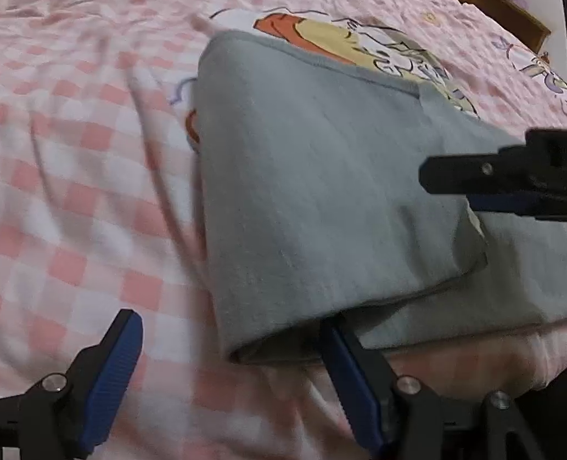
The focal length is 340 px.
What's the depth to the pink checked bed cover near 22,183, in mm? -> 130 millimetres
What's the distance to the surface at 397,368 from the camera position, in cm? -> 14.3 centimetres
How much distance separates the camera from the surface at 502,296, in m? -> 0.171 metres
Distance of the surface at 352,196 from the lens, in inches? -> 5.8 inches
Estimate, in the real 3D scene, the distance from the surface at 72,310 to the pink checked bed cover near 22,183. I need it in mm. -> 73 millimetres
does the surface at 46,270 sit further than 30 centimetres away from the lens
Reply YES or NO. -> NO
